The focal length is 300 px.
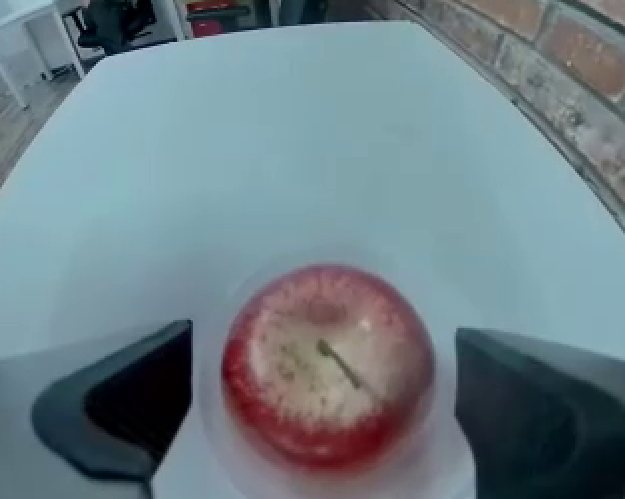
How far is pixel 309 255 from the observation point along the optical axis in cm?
20.6

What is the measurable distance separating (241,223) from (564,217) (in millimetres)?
265

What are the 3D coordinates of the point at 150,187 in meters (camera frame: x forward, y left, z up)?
(0.243, 0.143, 0.050)

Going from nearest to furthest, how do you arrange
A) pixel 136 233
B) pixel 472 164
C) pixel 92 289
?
1. pixel 92 289
2. pixel 136 233
3. pixel 472 164

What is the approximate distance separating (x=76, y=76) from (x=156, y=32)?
830 mm

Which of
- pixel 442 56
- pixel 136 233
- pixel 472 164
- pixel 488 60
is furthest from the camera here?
pixel 442 56

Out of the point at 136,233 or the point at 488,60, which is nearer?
the point at 136,233

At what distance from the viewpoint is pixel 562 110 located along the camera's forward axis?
0.22m

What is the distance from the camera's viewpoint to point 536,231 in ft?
0.67

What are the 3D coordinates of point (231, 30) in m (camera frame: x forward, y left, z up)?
(0.928, 0.320, 0.814)

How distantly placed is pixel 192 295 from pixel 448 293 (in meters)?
0.17

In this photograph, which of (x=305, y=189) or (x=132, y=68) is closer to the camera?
(x=305, y=189)

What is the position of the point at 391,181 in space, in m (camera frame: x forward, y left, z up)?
(0.237, -0.065, 0.055)

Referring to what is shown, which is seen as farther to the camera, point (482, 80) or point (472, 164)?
point (482, 80)

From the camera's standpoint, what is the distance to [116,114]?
30.8 cm

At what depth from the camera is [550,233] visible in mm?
201

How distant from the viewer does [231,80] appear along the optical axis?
13.15 inches

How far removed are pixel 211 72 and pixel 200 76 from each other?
0.057 feet

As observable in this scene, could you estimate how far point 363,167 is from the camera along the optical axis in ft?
0.81

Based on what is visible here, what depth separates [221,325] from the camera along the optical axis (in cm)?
18.4

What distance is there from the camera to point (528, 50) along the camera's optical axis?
0.23m

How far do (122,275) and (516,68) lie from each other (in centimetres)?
44.0

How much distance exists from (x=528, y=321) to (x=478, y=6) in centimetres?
38.7
